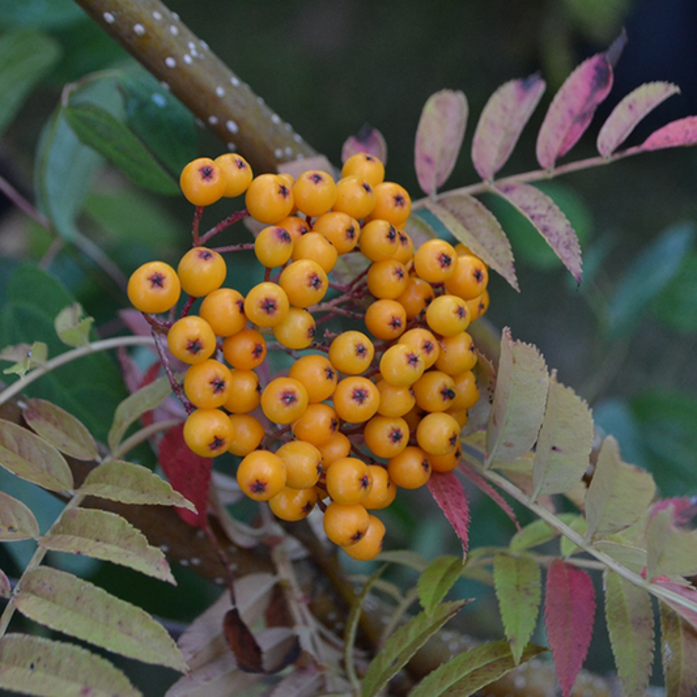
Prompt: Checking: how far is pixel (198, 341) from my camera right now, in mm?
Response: I'd estimate 182 millimetres.

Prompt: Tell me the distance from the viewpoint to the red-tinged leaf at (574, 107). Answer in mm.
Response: Maybe 223 millimetres.

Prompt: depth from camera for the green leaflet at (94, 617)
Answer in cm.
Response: The depth is 17.9 centimetres.

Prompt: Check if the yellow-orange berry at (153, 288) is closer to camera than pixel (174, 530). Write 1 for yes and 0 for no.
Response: 1

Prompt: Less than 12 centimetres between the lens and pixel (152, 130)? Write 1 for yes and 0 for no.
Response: 0

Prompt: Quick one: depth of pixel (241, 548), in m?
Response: Estimated at 0.240 metres.

